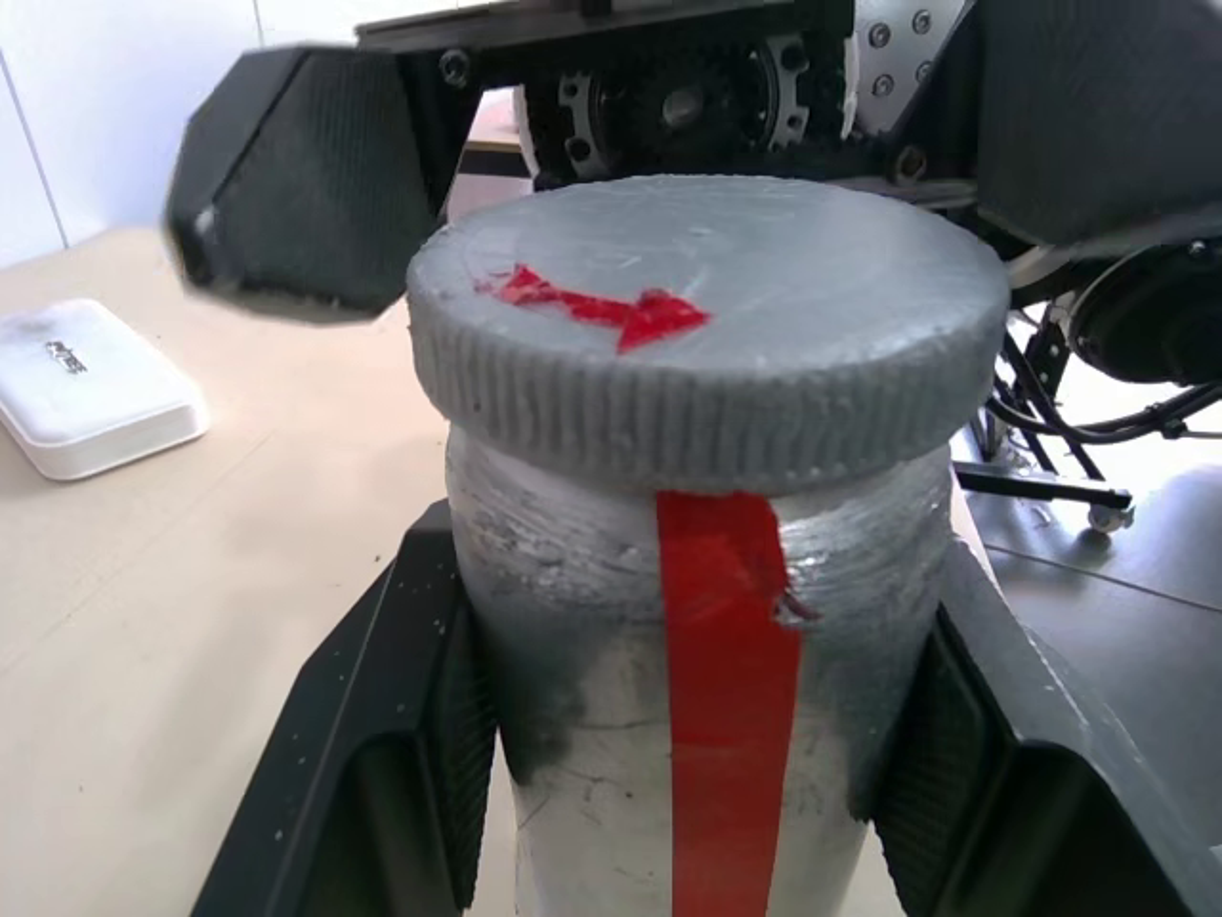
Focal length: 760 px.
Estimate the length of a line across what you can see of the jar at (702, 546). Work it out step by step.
Actual size ~ 4.2 cm
Edge pixels: (455, 546), (946, 546)
Apparent size = 946 - 455 = 491 px
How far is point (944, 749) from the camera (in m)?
0.06
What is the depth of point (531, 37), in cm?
10.6
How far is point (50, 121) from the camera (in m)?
0.61
